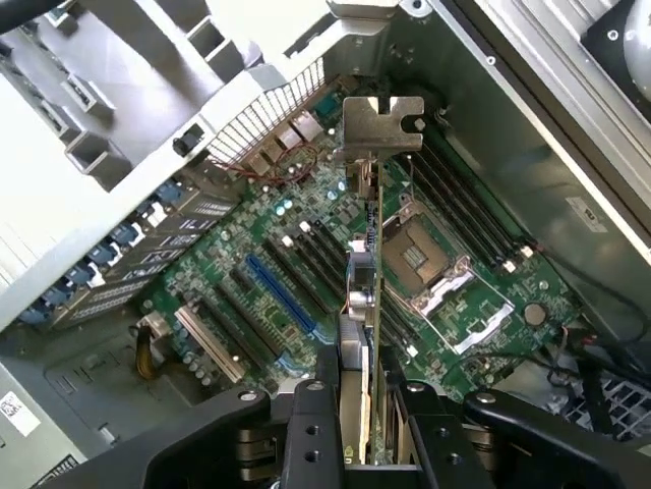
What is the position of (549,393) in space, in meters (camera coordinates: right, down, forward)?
(0.217, 0.139, 0.382)

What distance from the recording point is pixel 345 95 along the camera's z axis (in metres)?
0.36

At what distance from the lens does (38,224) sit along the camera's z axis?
1.323 ft

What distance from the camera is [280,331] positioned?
1.243 ft

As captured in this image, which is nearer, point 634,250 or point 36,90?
point 634,250

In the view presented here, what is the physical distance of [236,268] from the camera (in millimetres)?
378

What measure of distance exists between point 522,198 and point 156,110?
0.34 m

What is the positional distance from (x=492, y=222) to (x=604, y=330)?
138mm

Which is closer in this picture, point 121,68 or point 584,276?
point 584,276

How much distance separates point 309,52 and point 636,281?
24.9 centimetres

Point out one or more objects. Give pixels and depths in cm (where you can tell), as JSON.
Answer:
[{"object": "motherboard", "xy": [233, 245], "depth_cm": 37.8}, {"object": "CPU socket", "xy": [426, 255], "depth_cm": 36.8}, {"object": "gpu", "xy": [363, 306], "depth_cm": 15.3}, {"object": "bracket", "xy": [381, 122]}]

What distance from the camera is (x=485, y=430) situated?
0.321 feet

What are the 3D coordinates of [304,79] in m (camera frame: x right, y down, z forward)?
(-0.014, -0.121, 0.286)

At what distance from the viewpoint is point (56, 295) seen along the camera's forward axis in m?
0.26

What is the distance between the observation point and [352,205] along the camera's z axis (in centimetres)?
36.8

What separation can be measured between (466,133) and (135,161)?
30.9 cm

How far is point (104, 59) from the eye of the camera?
38.6 centimetres
